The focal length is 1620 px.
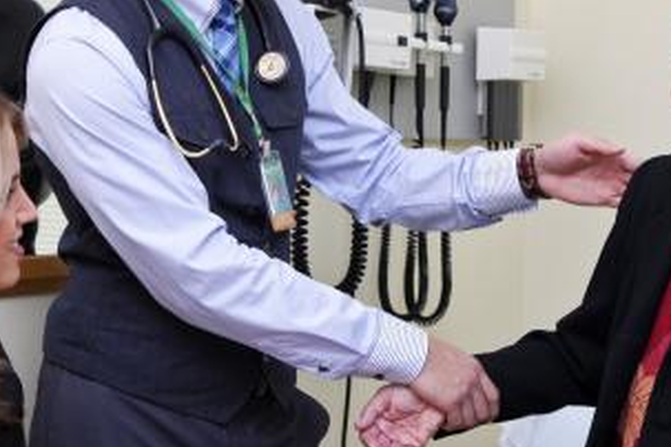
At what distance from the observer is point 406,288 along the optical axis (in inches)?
115

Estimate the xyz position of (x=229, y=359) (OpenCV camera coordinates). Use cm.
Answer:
(-14, 17, 209)

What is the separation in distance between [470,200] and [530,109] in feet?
3.26

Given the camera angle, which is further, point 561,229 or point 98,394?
point 561,229

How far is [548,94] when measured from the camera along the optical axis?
3339 millimetres

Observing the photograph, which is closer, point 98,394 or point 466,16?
point 98,394

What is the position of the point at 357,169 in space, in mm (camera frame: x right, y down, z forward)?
(33, -81, 2425)

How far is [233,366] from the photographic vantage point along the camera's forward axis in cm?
209

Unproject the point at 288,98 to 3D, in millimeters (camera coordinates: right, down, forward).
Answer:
(-64, -172, 2218)

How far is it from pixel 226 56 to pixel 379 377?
0.48 metres

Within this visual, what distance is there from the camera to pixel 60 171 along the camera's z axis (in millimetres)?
2032

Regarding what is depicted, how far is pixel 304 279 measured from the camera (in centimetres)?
202

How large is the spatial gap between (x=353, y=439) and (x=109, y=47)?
44.8 inches

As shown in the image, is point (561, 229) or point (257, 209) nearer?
point (257, 209)

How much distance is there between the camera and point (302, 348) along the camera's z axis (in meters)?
2.02

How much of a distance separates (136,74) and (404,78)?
41.6 inches

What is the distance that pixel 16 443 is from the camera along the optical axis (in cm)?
183

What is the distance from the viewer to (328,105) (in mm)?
2379

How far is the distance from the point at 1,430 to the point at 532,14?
1866 mm

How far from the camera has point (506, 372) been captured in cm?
218

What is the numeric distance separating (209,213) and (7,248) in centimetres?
31
